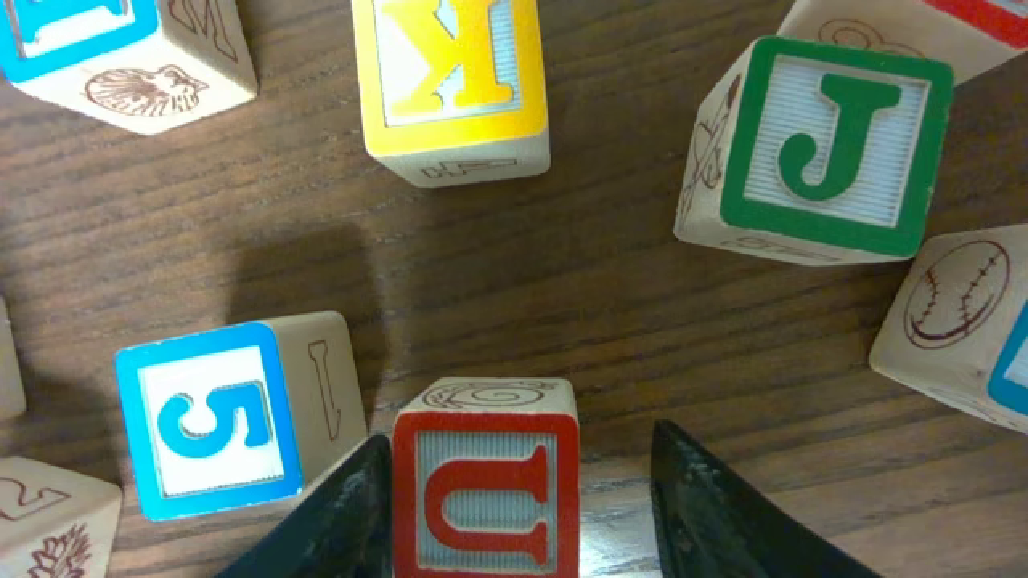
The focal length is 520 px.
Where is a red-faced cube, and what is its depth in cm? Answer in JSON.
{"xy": [487, 431], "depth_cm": 8.1}
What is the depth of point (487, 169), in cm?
10.1
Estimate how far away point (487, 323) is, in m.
0.113
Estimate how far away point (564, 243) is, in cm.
11.1
